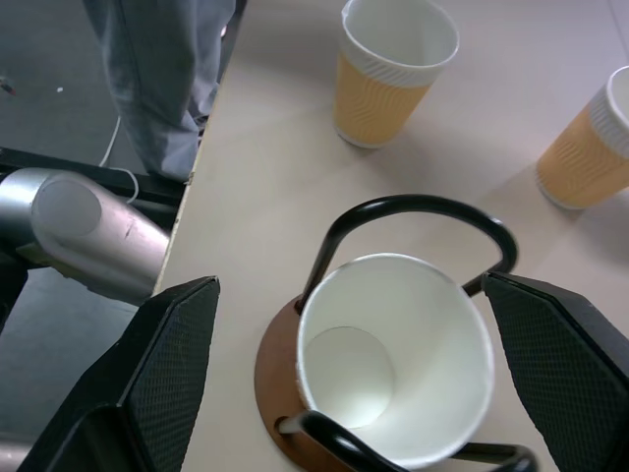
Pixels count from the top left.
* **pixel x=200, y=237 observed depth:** 25.3 cm
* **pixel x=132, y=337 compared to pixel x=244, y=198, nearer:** pixel x=132, y=337
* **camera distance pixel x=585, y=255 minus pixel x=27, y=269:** -7.2 cm
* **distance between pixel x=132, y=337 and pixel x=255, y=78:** 29.5 cm
